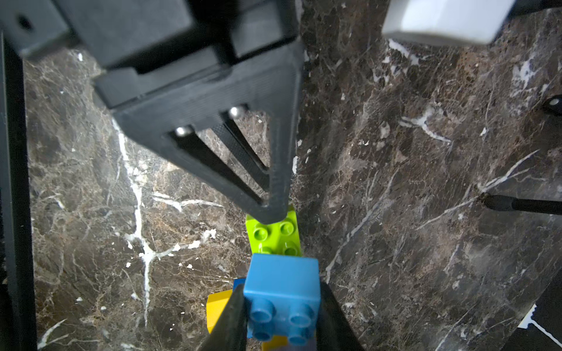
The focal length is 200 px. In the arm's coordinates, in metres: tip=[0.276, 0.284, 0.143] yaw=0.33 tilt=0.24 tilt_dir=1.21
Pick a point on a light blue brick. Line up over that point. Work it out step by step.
Light blue brick: at (282, 282)
Going straight down, the gripper lands at: (279, 292)
Gap right in the picture ≈ -0.001 m
Gap up in the picture ≈ 0.014 m
Picture right, in the arm's axes = (cos(yaw), sin(yaw)) = (cos(0.33), sin(0.33)) = (0.946, 0.324)
Picture up, in the arm's axes = (-sin(yaw), cos(yaw)) = (-0.324, 0.946)
Move = gap right × picture right + gap up × picture up = -0.001 × (0.946, 0.324) + 0.014 × (-0.324, 0.946) = (-0.005, 0.013) m
Goal = tip + move = (0.276, 0.284) + (-0.005, 0.013) = (0.271, 0.297) m
Distance to move = √((-0.005)² + 0.013²) = 0.014 m
Already lined up (within 0.02 m)? 0.014 < 0.02, so yes
